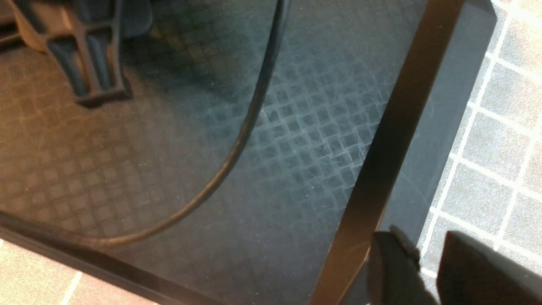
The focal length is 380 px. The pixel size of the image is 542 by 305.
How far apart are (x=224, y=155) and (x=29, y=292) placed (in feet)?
0.458

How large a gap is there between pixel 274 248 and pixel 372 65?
14.1cm

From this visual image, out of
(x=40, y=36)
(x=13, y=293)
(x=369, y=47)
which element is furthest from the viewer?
(x=369, y=47)

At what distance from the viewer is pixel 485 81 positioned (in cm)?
28.2

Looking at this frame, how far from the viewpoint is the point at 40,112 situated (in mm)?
236

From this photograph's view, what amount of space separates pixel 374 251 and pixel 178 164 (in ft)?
0.558

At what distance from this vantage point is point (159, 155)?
0.242 meters

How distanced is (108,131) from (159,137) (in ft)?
0.101

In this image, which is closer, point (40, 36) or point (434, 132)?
point (40, 36)

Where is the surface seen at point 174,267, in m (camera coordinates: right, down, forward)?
(-0.064, 0.066, 0.236)

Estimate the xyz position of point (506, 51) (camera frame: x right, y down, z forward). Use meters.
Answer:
(0.169, -0.080, 0.287)

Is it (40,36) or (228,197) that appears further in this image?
(228,197)

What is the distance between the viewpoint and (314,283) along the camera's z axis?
24.5 cm

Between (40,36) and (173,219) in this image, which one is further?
(173,219)

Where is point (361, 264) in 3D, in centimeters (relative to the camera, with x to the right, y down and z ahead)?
(4.8, 6.0, 22.1)

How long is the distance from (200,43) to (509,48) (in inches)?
8.91

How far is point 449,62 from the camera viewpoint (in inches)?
9.48

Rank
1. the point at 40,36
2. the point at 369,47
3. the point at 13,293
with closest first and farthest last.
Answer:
the point at 40,36
the point at 13,293
the point at 369,47

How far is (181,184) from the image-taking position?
0.242m

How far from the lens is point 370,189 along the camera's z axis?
0.792ft

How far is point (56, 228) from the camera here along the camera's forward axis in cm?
23.0

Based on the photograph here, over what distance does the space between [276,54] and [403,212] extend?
0.131 metres

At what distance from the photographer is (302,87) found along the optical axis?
0.259 meters
